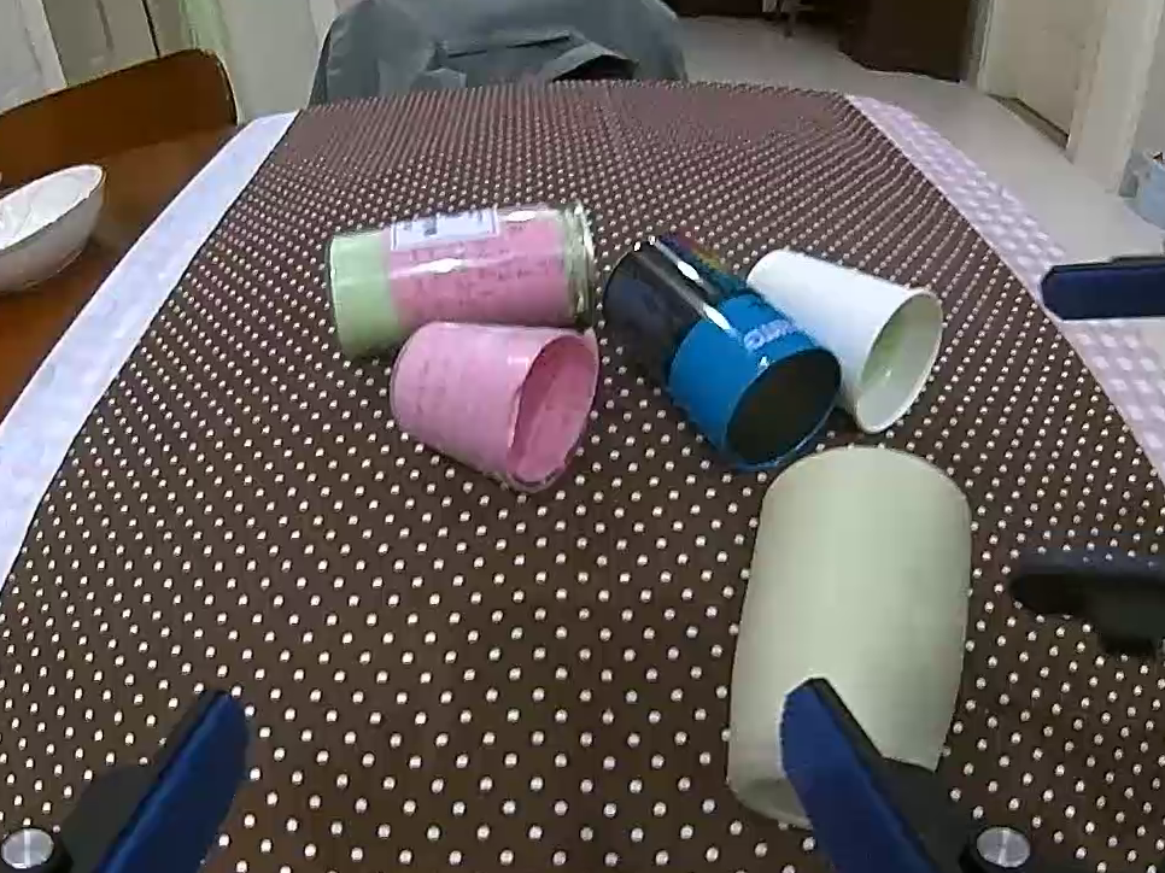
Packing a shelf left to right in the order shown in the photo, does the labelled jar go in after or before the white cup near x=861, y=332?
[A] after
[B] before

B

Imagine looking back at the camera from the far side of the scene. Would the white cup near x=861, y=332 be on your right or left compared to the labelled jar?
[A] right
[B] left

B

